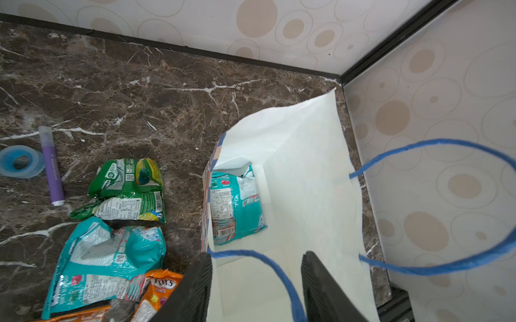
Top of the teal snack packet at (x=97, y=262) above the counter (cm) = 6
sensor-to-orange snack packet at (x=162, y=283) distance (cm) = 30
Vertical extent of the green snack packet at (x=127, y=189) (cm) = 7
